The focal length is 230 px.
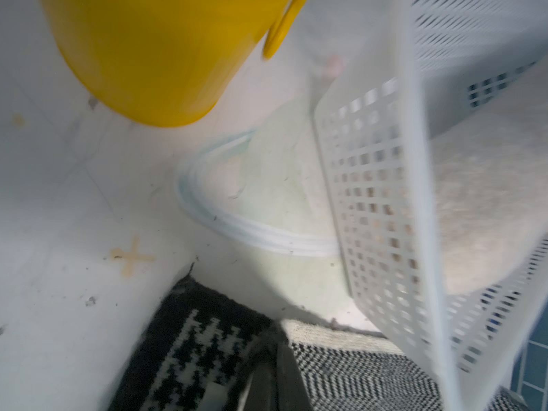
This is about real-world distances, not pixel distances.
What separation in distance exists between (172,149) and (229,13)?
0.326 ft

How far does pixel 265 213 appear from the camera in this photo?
18.2cm

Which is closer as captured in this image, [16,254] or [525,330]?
[16,254]

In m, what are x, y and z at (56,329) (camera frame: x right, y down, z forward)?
(-0.116, 0.062, 0.121)

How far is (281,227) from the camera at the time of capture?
0.619 feet

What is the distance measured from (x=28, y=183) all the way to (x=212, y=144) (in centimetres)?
9.5

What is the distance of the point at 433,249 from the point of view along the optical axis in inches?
4.29

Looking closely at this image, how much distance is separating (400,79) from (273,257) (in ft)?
0.445

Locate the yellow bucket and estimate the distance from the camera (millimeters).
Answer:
(153, 60), 82 millimeters

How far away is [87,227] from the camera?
12.8 cm

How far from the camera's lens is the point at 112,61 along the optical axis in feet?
0.290

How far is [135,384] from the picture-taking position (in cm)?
13.7

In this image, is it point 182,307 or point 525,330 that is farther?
point 525,330

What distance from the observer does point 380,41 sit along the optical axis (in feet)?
0.352

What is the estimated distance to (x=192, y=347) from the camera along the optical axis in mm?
154

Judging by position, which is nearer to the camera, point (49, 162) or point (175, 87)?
point (175, 87)

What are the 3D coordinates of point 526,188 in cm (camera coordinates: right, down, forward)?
(19.6, -1.2, 17.7)
